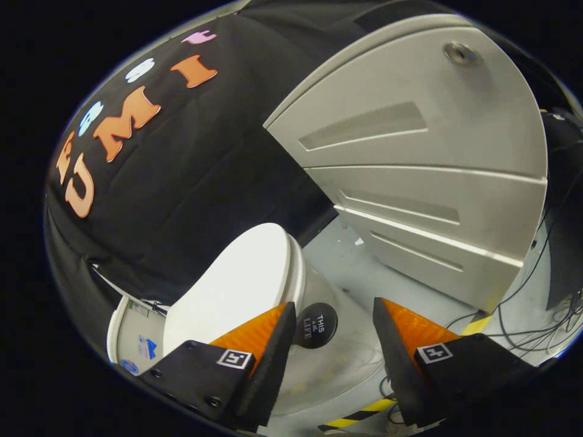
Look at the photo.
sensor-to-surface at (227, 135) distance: 88.9 centimetres
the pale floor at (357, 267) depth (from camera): 78.5 centimetres
